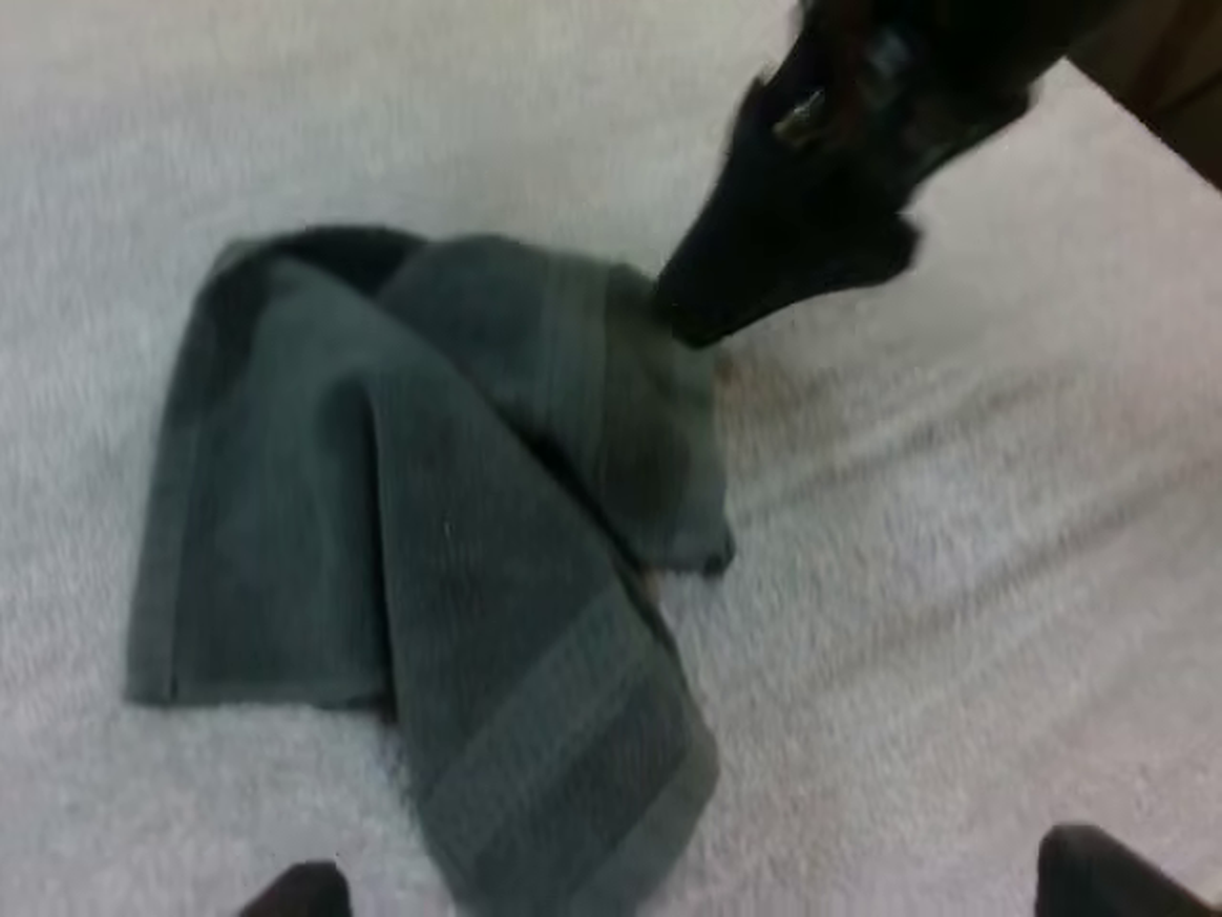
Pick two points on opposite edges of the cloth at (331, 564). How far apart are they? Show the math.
Actual size ≈ 16.9 cm
Edge pixels: (143, 552), (641, 586)
Size in the image = sqrt((641 - 143)^2 + (586 - 552)^2) = 499 px
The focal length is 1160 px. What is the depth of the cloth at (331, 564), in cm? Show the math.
Depth = focal length * actual size / size in the image = 1160 * 16.9 / 499 = 39.3 cm
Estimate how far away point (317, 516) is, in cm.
39.1
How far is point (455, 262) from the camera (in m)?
0.456
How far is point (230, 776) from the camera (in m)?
0.369
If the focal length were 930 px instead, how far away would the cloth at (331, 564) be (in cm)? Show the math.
Depth = focal length * actual size / size in the image = 930 * 16.9 / 499 = 31.5 cm
